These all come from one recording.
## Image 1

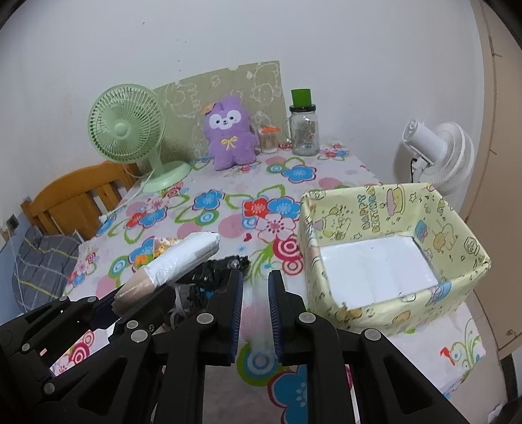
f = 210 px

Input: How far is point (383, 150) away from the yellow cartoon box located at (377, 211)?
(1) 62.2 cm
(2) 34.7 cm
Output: 1
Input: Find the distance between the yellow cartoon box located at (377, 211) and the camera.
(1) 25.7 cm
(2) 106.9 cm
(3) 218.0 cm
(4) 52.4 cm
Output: 1
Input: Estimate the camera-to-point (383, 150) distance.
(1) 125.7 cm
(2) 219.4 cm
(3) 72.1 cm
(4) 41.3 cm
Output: 3
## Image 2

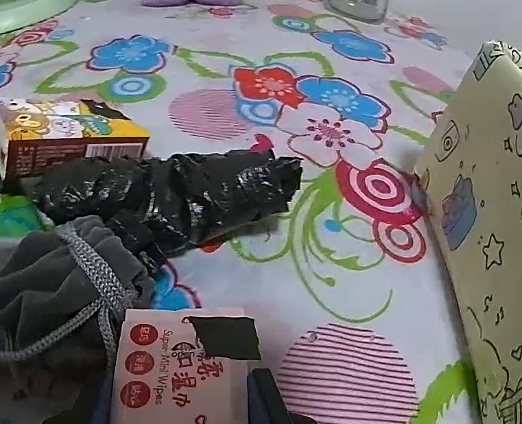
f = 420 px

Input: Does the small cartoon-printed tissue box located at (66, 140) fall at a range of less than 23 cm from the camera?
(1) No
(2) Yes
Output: 2
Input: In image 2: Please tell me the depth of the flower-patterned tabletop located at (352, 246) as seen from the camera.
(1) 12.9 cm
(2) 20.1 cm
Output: 2
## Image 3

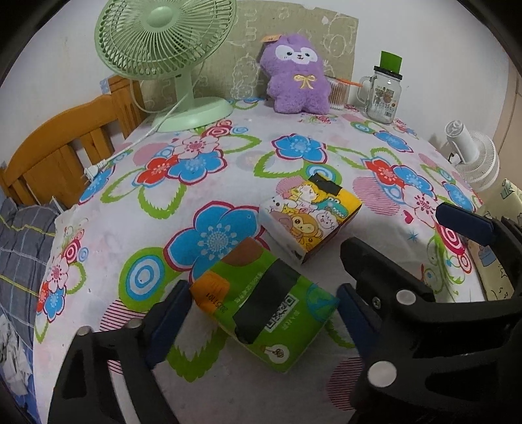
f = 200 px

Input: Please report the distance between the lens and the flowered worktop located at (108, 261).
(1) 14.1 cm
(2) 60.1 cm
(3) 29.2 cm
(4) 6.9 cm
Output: 1
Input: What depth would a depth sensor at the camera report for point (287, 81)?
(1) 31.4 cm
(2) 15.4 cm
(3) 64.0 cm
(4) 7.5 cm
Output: 1
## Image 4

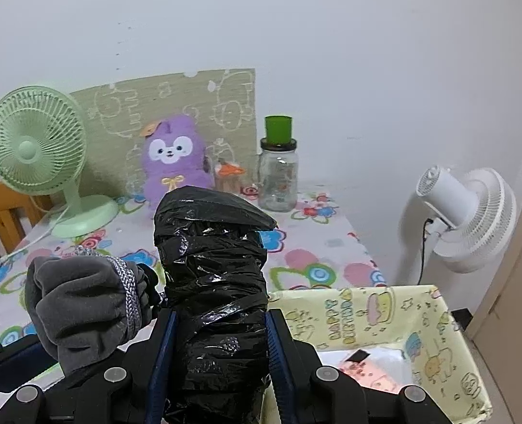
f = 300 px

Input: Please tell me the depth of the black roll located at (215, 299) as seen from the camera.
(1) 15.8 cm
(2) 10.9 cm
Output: 2
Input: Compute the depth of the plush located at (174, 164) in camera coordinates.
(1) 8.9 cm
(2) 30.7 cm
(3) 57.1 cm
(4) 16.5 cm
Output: 3
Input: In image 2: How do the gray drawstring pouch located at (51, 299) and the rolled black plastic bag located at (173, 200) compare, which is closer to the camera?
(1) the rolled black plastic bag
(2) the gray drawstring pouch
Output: 2
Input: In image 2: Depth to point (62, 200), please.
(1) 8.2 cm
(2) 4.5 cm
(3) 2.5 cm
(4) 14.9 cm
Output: 4
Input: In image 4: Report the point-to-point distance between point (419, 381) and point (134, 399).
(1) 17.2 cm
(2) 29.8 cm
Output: 2
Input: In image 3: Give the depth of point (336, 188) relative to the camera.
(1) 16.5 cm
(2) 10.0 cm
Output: 1
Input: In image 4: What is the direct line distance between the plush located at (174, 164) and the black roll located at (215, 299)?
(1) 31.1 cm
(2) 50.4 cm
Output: 2
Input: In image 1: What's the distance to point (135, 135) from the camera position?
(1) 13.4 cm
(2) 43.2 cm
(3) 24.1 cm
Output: 2
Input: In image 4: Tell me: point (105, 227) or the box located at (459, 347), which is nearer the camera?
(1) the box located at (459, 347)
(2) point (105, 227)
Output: 1
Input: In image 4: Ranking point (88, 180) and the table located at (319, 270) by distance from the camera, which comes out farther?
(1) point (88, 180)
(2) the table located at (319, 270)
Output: 1
